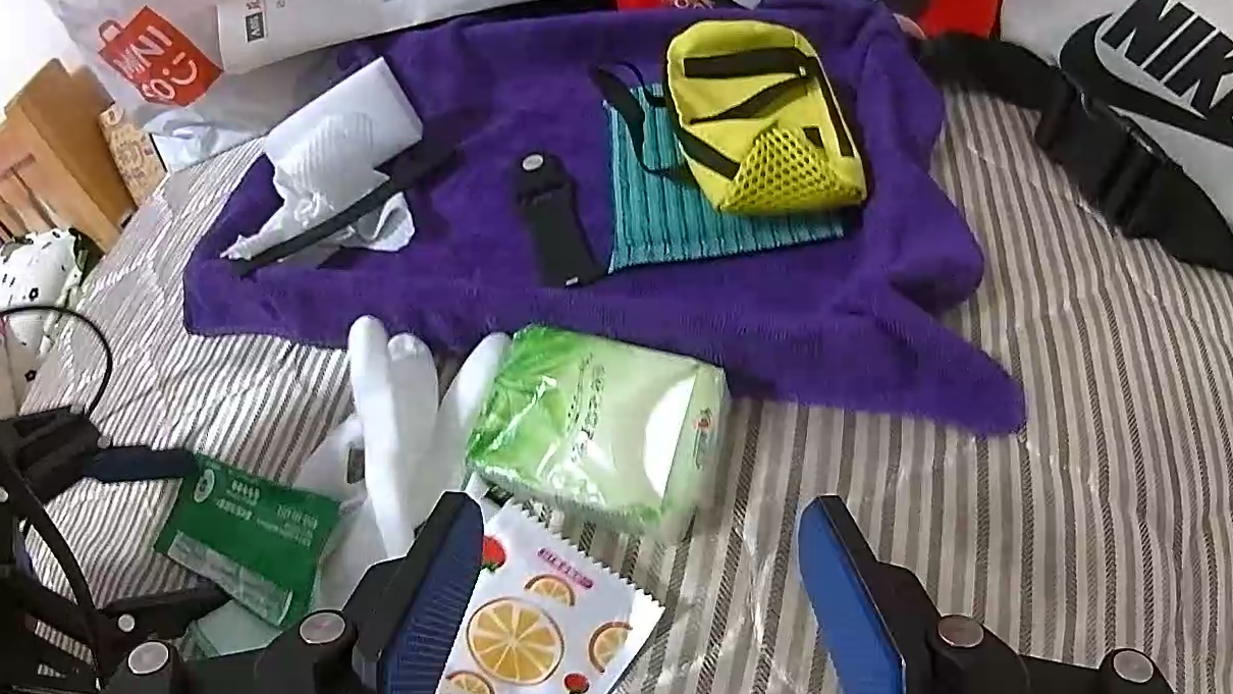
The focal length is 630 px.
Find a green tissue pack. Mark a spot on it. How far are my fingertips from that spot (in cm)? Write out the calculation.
Where the fingertips would meet: pixel (646, 516), depth ~ 12.9 cm
Green tissue pack: pixel (591, 426), depth ~ 18.7 cm
Forward = object depth - fingertip depth = 18.7 - 12.9 = 5.8 cm
Right of the fingertips ~ -1.6 cm
Down from the fingertips ~ -1.2 cm
Straight-line distance = sqrt(forward**2 + right**2 + down**2) = sqrt(5.8**2 + (-1.6)**2 + (-1.2)**2) = 6.1 cm
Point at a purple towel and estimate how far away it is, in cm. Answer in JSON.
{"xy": [823, 325], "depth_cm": 18.1}
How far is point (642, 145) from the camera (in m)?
0.267
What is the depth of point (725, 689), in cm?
16.0
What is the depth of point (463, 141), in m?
0.327
